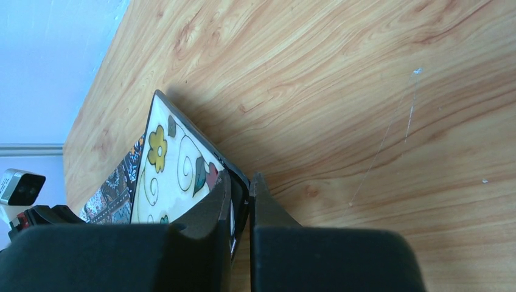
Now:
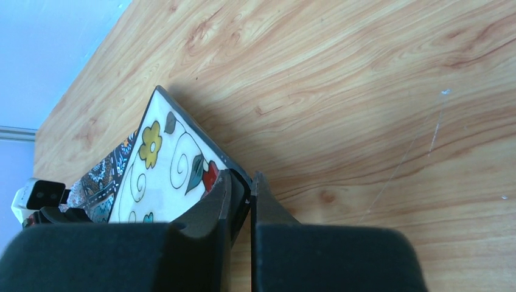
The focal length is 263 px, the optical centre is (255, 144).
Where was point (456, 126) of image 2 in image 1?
[430, 108]
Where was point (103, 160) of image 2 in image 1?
[116, 168]
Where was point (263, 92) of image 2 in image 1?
[244, 89]
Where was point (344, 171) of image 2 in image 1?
[324, 164]
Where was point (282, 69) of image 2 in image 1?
[260, 64]
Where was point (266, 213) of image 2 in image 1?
on the gripper
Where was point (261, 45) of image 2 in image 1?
[239, 42]
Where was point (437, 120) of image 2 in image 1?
[412, 103]
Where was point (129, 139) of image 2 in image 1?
[135, 146]
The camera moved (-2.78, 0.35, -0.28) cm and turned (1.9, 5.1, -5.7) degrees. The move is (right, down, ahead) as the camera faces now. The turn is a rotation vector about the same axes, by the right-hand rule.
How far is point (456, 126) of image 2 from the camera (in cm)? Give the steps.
In image 1: (430, 108)
Lens distortion: small
With the camera's turn undone = (430, 108) rotated by (-1.9, -5.1, 5.7) degrees = (400, 134)
Disparity in x = 400 - 456 = -56 px
Pixels from centre = 400 - 255 = 145 px
Depth = (focal length * move right - pixels from centre * move ahead) / disparity = (263 * (-2.78) - 145 * (-0.28)) / (-56) = (-731.14 - (-40.6)) / (-56) = -690.54 / (-56) = 12.3 cm
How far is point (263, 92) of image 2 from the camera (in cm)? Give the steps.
In image 1: (244, 89)
Lens distortion: small
With the camera's turn undone = (244, 89) rotated by (-1.9, -5.1, 5.7) degrees = (226, 96)
Disparity in x = 226 - 263 = -37 px
Pixels from centre = 226 - 255 = -29 px
Depth = (focal length * move right - pixels from centre * move ahead) / disparity = (263 * (-2.78) - (-29) * (-0.28)) / (-37) = (-731.14 - 8.12) / (-37) = -739.26 / (-37) = 20.0 cm
